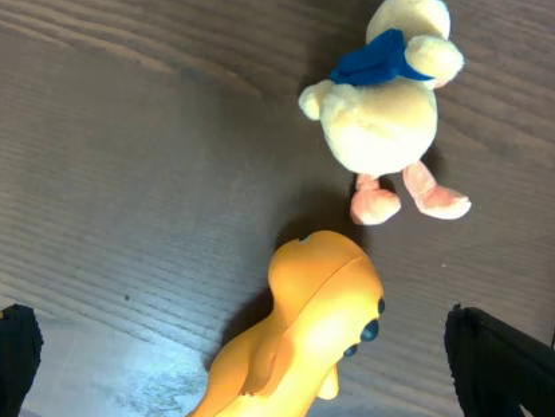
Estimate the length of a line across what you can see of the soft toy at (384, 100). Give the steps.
Physical span ≈ 8.1 cm
Opposite edges: (301, 105), (434, 98)
Apparent span = √((434 - 301)² + (105 - 98)²) = 133 px
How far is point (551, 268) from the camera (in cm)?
29.4
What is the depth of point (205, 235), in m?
0.29
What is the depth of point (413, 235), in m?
0.29
